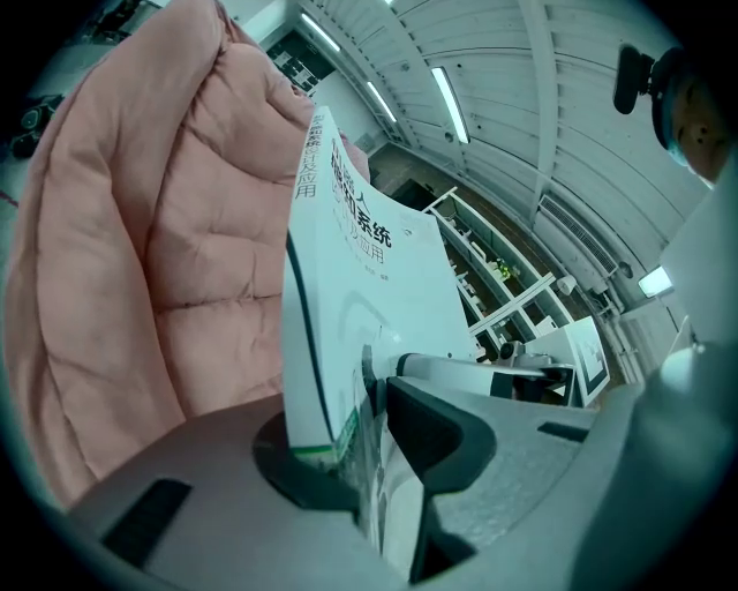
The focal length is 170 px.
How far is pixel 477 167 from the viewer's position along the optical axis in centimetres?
274.3

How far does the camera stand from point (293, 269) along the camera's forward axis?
0.203ft

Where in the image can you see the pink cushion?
(138,254)

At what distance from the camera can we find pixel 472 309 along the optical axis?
80.71 inches

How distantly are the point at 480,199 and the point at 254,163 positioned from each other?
3.910m

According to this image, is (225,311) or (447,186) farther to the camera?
(447,186)

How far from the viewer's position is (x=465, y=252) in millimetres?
2491

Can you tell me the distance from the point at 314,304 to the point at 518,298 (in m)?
2.337

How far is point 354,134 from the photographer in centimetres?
407.4

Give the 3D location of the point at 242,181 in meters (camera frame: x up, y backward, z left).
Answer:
(0.232, -0.269, 0.261)

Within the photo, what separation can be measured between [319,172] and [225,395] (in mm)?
377

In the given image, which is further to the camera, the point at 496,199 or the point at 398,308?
the point at 496,199

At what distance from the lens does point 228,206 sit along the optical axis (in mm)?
263

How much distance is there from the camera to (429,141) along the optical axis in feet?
11.298

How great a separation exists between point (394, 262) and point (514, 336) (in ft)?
8.649

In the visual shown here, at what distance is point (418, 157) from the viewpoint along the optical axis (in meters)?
3.944

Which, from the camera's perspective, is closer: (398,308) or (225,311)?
(398,308)

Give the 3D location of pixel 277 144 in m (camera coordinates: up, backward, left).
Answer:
(0.307, -0.262, 0.191)

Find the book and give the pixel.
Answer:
(345, 301)
